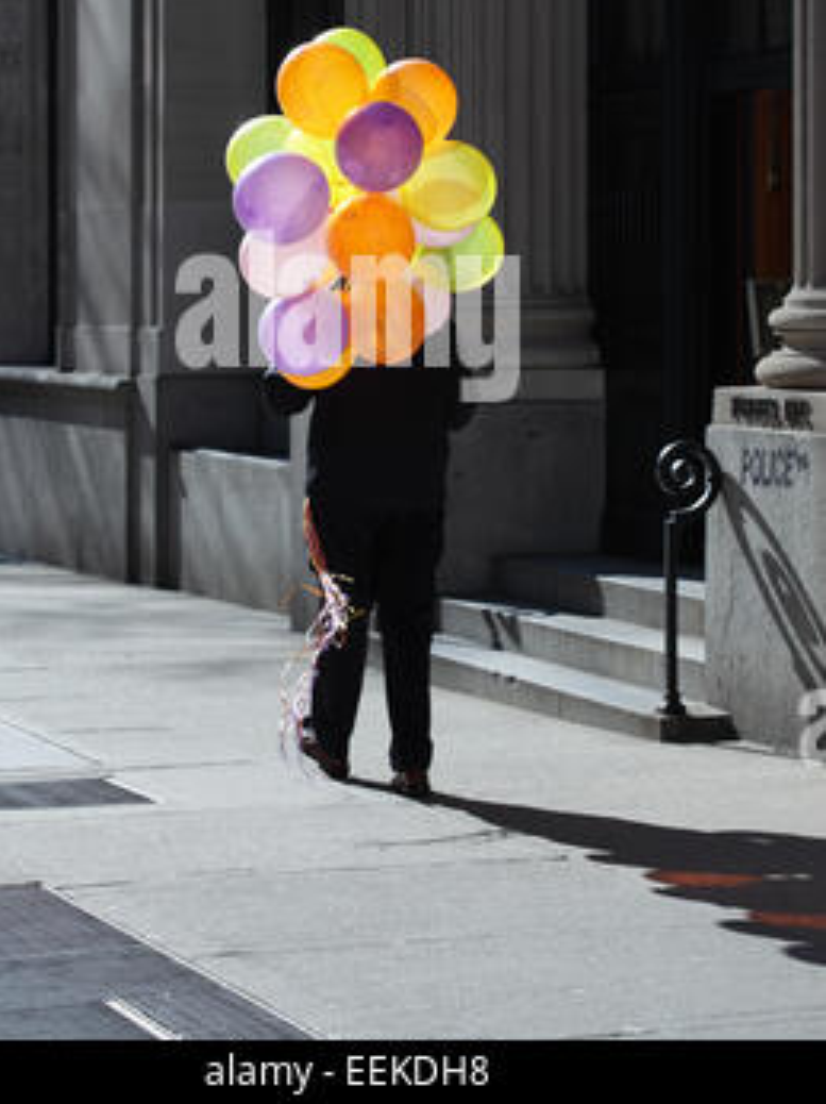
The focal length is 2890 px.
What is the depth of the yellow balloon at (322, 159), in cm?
1016.4
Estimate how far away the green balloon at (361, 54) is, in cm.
1047.7
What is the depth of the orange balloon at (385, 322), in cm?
1007.0
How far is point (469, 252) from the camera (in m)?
10.414
